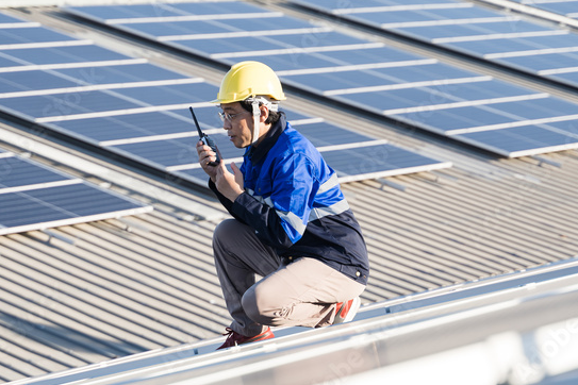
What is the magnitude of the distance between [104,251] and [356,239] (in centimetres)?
642

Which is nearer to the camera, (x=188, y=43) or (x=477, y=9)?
(x=188, y=43)

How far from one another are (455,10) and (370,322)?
73.3 ft

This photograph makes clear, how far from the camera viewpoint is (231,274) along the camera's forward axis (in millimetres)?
6729

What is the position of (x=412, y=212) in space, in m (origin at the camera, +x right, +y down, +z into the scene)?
(1.97, 0.31, 14.30)

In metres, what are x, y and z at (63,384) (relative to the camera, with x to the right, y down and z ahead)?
(-1.25, 1.07, 4.98)

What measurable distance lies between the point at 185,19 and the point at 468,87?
6960mm

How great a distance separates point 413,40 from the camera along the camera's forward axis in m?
22.9

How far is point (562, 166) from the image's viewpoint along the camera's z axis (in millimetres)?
17016

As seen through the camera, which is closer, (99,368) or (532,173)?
(99,368)

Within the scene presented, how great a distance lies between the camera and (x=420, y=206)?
14.5 metres

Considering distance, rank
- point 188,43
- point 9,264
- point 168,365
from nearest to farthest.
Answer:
point 168,365 → point 9,264 → point 188,43

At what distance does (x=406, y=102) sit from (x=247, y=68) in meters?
12.6

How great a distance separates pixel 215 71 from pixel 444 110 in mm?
4850

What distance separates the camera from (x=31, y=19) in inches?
807

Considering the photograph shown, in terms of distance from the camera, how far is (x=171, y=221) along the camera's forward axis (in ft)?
42.8

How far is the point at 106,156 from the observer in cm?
1469

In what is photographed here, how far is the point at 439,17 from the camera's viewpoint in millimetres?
24761

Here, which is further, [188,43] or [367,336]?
[188,43]

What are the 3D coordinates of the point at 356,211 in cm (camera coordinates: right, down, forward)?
(105, 29, 1408)

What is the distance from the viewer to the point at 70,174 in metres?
13.9

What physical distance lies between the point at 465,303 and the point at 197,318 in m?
6.23

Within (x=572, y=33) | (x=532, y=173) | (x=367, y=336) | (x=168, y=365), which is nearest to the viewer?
(x=367, y=336)
